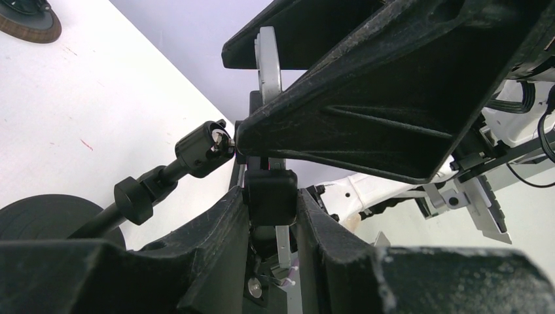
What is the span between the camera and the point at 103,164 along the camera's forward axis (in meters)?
0.328

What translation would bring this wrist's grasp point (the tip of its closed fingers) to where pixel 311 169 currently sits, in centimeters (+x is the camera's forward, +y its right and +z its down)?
(65.0, 8.8, 1.0)

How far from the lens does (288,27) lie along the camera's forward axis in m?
0.160

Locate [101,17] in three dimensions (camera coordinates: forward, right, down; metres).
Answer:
(0.459, -0.294, -0.234)

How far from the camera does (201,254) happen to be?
0.066 metres

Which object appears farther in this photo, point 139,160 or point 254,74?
point 254,74

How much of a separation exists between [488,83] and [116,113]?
0.414 metres

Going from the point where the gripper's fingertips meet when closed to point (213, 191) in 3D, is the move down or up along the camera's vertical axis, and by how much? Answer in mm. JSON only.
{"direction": "down", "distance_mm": 35}

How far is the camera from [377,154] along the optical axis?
116 millimetres

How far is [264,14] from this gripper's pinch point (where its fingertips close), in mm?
97

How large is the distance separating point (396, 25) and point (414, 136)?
42mm

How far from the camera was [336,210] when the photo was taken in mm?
400

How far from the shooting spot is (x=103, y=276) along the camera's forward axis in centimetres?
3.4

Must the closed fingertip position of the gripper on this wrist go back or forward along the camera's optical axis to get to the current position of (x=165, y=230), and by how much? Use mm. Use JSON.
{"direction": "forward", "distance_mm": 204}

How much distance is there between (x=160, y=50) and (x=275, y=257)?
1.551 feet

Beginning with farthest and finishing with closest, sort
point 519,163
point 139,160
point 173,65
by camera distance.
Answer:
point 173,65, point 519,163, point 139,160

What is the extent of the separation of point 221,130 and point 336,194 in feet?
0.887

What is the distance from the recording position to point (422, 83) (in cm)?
9.9

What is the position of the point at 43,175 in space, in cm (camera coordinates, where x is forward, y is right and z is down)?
(26.9, -22.8, 1.5)

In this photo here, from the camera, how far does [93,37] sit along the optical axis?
42.0 centimetres

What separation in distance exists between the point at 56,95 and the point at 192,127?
216mm

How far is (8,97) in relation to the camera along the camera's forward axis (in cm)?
27.9

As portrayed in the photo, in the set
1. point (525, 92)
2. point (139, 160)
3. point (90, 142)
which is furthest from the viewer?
point (139, 160)

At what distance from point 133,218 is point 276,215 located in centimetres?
8.8

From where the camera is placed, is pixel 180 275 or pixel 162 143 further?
pixel 162 143

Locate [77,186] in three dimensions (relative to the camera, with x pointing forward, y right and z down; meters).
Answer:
(0.290, -0.210, 0.027)

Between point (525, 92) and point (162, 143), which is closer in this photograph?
point (525, 92)
